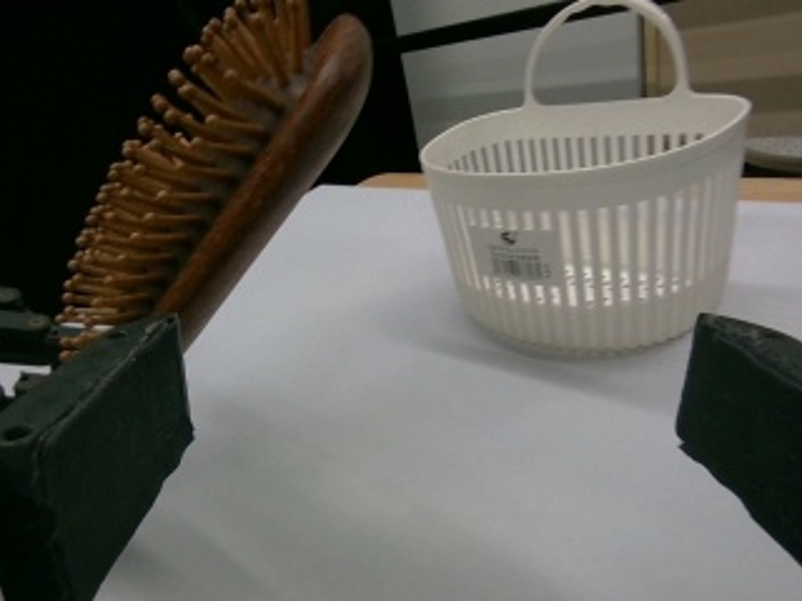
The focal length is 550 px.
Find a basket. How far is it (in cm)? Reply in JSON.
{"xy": [585, 239], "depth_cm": 23.9}
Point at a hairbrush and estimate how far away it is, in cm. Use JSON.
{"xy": [256, 151], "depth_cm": 13.4}
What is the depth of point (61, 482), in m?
0.061
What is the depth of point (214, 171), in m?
0.137
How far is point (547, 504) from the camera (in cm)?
20.8
